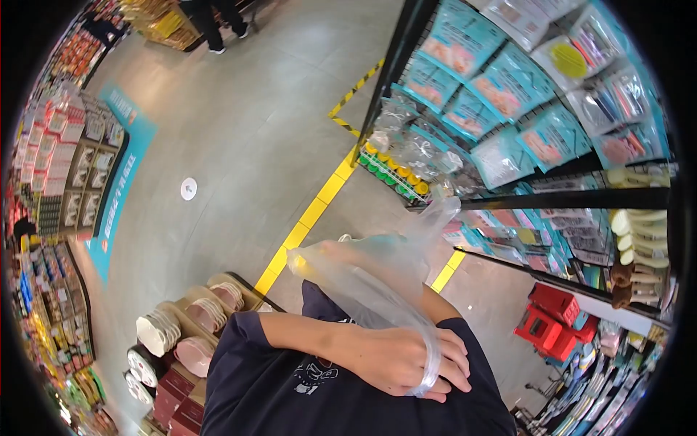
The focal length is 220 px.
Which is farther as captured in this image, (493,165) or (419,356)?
(493,165)

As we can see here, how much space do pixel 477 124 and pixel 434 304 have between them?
47.6cm

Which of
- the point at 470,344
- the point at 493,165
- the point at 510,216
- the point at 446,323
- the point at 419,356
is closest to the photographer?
the point at 419,356

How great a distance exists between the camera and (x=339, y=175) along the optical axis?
1.546 m

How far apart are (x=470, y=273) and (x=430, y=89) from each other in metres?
1.616

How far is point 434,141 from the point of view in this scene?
0.593m

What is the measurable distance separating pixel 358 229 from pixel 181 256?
155.9 cm

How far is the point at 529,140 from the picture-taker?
35.0 cm

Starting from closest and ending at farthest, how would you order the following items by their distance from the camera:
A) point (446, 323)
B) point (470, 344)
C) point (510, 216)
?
point (470, 344) < point (446, 323) < point (510, 216)

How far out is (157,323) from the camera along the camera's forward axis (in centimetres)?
60.7

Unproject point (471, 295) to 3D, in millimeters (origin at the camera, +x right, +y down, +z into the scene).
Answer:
(1107, 603, 1663)

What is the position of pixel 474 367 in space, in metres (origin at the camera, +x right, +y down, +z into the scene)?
(0.192, 0.208, 0.239)

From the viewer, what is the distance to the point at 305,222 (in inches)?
60.25

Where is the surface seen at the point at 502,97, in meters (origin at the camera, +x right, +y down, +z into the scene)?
(0.320, -0.263, 0.311)

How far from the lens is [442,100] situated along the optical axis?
0.482 metres

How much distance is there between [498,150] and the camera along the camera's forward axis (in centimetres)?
49.7

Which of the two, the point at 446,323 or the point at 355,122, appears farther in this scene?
the point at 355,122

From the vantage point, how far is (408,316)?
0.718 feet

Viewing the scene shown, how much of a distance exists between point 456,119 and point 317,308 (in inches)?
23.83

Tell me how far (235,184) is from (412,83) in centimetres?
143.7

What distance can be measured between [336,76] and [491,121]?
148.1 centimetres

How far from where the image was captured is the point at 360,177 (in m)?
1.536
